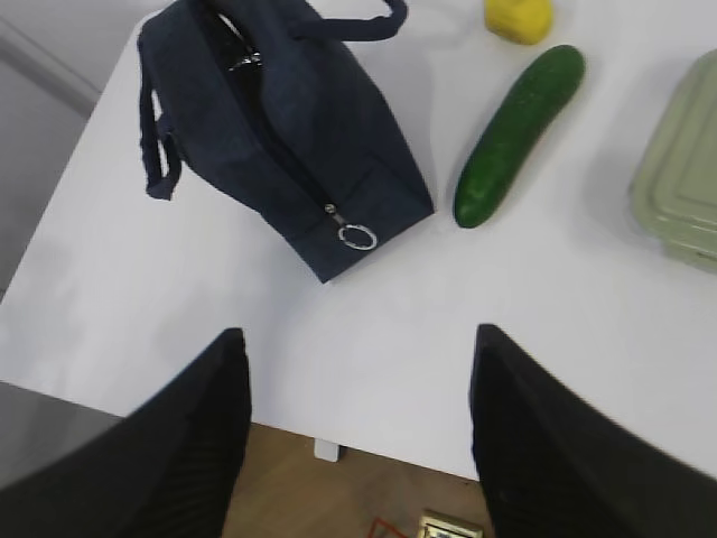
On the wrist camera, does the arm need to shift up or down to be pointed dead at the cucumber located at 549,83?
Up, as the camera sees it.
On which side, left or right, of the fingers is the cucumber located at 549,83?
Right.
How far laterally do the gripper fingers have to travel to be aligned with the bag located at 275,114, in metres?
My estimate is 0.047 m to the left.
Need the vertical delta between the gripper's pointing axis and the bag located at 275,114 in tool coordinates. I need it in metres.
You need 0.005 m up.
